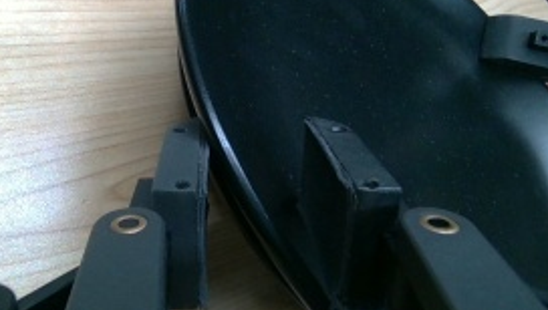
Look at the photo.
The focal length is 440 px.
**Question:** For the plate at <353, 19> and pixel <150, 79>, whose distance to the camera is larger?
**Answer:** The plate at <353, 19>

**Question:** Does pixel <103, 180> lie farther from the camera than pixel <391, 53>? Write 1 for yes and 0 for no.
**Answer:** 0

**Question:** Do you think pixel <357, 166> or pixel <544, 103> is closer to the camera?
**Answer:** Pixel <357, 166>

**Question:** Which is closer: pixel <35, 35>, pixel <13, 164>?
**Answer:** Pixel <13, 164>

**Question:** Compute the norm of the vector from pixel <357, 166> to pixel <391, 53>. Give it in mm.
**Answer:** 145 millimetres

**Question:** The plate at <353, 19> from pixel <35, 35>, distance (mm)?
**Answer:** 139 millimetres

